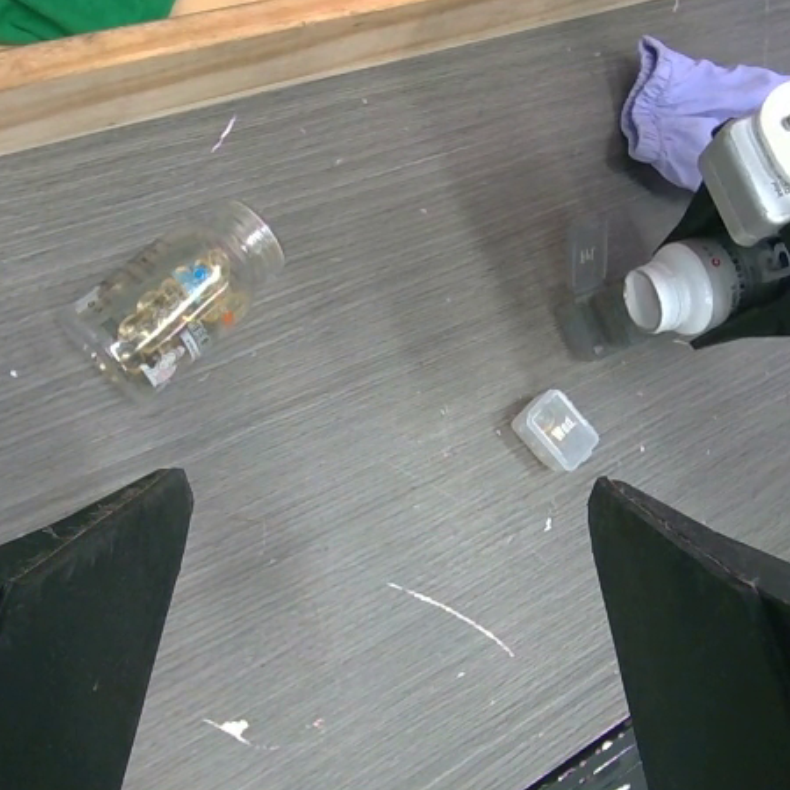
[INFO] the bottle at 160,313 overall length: 95 mm
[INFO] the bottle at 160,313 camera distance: 283 mm
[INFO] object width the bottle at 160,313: 49 mm
